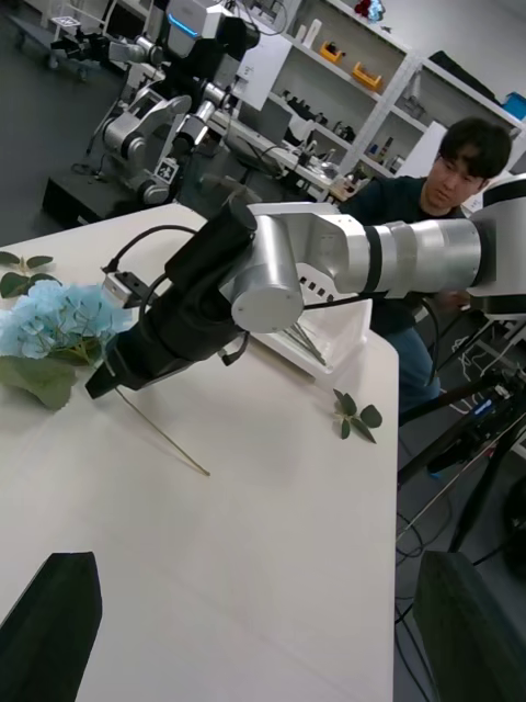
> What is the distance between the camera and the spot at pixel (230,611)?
417 mm.
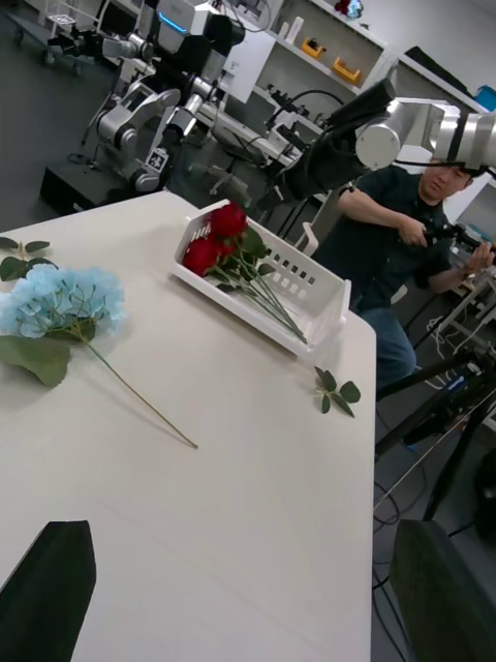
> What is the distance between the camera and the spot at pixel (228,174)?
3981 mm.
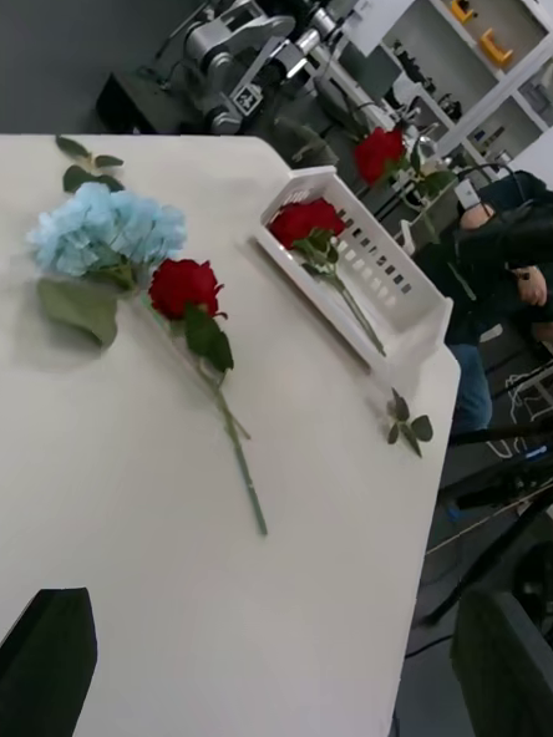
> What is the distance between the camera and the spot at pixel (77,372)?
447 mm.
